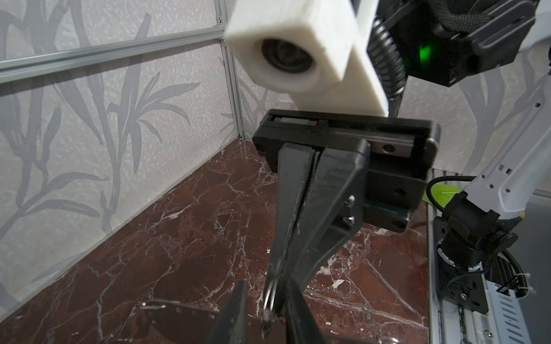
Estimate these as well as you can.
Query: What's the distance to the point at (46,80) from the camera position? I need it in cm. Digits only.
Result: 40.9
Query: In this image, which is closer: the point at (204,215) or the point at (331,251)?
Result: point at (331,251)
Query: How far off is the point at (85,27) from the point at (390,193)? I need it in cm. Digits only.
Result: 65.6
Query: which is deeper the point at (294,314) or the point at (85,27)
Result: point at (85,27)
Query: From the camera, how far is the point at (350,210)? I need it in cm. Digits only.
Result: 12.4
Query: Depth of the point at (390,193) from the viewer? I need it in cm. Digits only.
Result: 12.8
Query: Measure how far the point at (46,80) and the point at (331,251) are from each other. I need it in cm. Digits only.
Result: 61.3
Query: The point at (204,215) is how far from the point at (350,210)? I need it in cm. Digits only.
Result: 53.1
